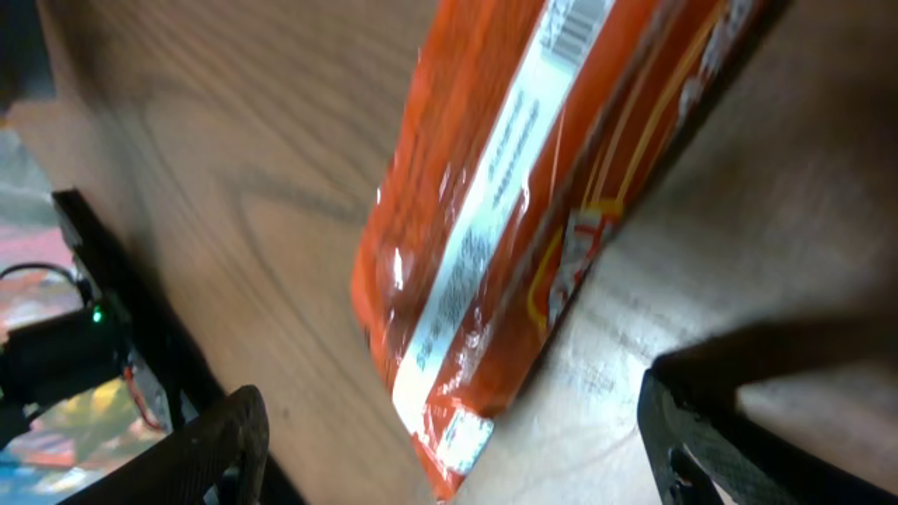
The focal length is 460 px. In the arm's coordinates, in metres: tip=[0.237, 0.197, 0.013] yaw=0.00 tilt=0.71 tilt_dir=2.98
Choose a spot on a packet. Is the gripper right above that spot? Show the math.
Packet: pixel (474, 296)
Spot straight below the gripper: (476, 393)
Gap right in the image ≈ 0.001 m
Gap up in the image ≈ 0.025 m
Image right, in the arm's axes = (cos(yaw), sin(yaw)) = (cos(0.00), sin(0.00)) = (1.000, 0.000)
Image up, in the arm's axes = (-sin(yaw), cos(yaw)) = (0.000, 1.000)
Move = gap right · image right + gap up · image up = 0.001 · (1.000, 0.000) + 0.025 · (0.000, 1.000) = (0.001, 0.025) m
New position = tip + move = (0.237, 0.197) + (0.001, 0.025) = (0.238, 0.222) m
Length of the move = √(0.001² + 0.025²) = 0.025 m
Lined up (within 0.02 m)? 0.025 ≥ 0.02, so no
